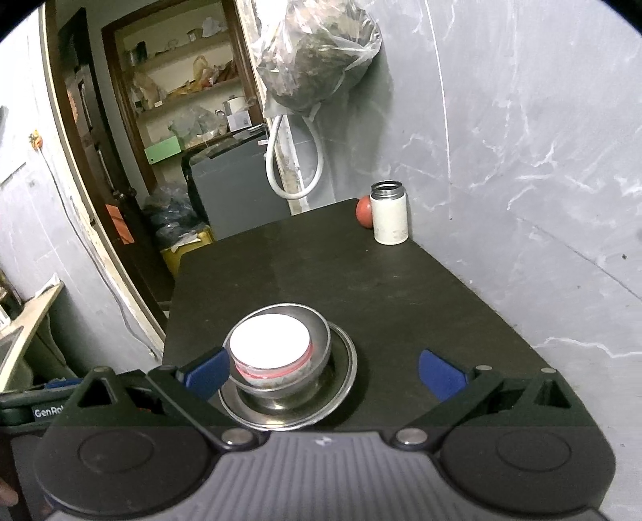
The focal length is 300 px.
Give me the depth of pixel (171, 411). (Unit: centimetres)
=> 6.4 cm
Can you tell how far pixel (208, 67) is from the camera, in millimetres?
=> 1570 mm
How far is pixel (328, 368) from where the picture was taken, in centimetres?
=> 31.7 cm
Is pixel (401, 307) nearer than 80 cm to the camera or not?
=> Yep
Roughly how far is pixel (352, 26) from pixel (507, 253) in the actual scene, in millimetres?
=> 401 mm
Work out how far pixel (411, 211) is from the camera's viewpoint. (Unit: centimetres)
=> 52.3 cm
